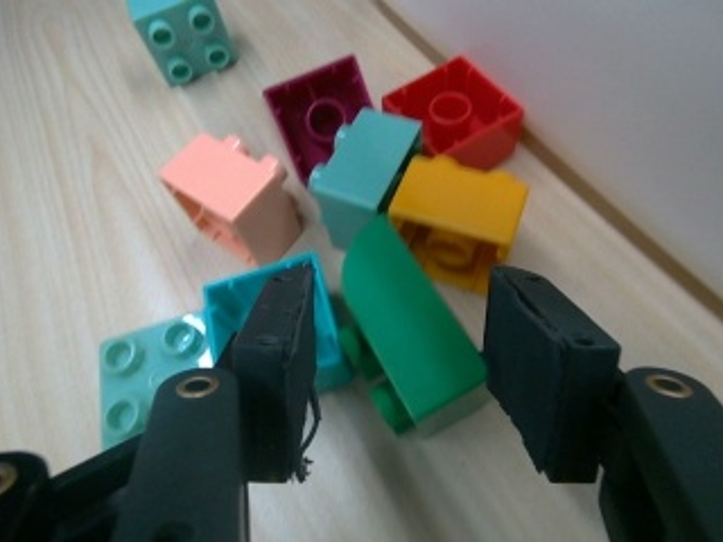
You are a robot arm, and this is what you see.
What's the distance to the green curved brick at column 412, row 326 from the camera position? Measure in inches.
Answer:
4.1
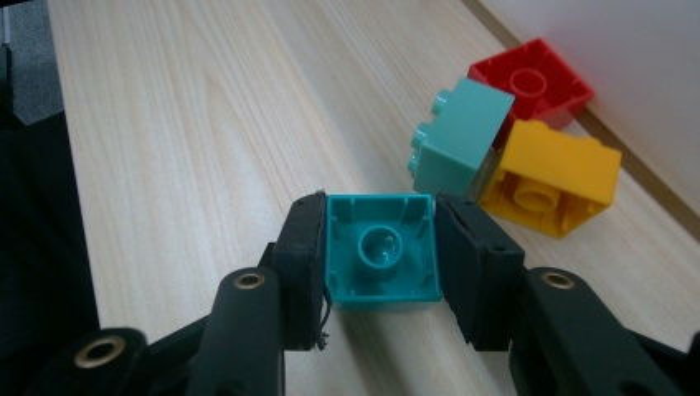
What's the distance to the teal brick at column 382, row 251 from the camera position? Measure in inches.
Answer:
3.6
